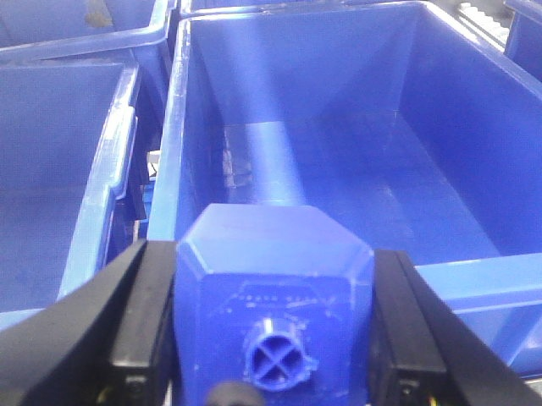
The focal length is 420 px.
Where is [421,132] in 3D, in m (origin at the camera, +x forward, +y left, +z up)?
(0.590, -0.229, 0.074)

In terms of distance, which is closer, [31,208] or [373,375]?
[373,375]

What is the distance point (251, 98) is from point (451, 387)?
58.4 cm

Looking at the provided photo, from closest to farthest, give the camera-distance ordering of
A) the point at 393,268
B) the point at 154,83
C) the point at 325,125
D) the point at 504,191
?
the point at 393,268 < the point at 504,191 < the point at 154,83 < the point at 325,125

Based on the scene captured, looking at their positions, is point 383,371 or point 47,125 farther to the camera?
point 47,125

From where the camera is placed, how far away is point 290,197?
51.9 centimetres

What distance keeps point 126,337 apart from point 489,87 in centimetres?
46.1

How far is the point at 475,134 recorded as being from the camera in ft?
1.52

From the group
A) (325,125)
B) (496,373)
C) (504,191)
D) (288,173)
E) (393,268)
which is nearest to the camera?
(496,373)

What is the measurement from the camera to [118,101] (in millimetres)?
405

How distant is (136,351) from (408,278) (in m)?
0.06

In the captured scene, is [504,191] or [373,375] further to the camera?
[504,191]

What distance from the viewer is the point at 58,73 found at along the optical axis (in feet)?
1.53

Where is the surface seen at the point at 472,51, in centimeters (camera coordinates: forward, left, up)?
(45.8, -23.4, 14.6)

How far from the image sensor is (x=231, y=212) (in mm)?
113

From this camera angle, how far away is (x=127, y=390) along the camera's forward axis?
2.98 inches

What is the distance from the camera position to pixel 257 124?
65.1 centimetres

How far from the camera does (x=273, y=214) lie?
0.11m

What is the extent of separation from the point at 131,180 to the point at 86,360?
0.28 metres

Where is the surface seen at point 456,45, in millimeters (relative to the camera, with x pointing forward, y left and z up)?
(488, -231, 163)

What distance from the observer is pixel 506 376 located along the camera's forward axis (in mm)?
68

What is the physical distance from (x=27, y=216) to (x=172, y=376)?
0.49 metres

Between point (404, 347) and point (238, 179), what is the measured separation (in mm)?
480
